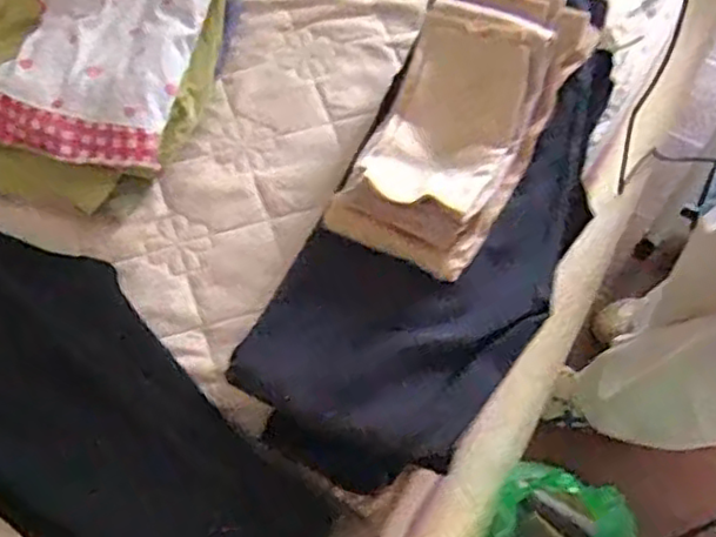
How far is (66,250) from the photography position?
29.27 inches

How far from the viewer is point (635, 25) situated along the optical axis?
800 mm

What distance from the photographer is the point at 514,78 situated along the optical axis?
2.099 feet

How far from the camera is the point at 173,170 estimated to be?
0.769m

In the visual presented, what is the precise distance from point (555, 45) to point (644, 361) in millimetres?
498

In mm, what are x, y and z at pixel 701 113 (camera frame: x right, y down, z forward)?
(646, -292, 1412)

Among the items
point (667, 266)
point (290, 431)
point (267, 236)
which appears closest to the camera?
point (290, 431)

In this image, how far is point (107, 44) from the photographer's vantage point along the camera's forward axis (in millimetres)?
756

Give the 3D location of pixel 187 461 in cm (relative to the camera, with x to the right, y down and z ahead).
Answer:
(-15.2, 17.3, 69.2)

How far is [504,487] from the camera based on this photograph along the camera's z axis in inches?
36.07

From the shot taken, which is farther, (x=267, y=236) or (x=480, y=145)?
(x=267, y=236)

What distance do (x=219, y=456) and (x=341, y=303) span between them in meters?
0.184

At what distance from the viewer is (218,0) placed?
786 mm

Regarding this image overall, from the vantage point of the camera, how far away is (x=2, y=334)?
0.707m

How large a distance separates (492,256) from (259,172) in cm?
25.4

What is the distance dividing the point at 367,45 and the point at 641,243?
0.686 metres

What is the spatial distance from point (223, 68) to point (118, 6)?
0.379 ft

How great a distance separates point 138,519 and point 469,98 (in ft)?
1.505

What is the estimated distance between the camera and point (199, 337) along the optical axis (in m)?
0.732

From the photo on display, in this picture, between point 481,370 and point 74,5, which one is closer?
point 481,370

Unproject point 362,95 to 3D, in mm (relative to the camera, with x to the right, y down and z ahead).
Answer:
(6, -177, 794)

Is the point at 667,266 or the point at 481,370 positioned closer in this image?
the point at 481,370

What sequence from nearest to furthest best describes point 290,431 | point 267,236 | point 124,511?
1. point 290,431
2. point 124,511
3. point 267,236
